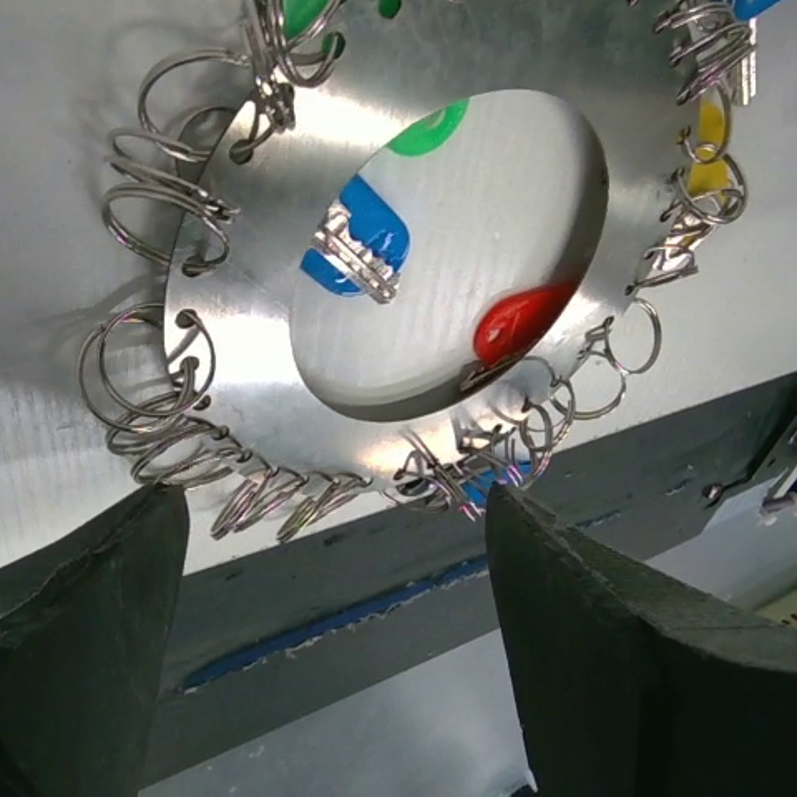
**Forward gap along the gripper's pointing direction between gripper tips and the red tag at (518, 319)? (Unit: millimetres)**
It's 66 millimetres.

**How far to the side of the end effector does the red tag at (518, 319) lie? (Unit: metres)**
Estimate: 0.051 metres right.

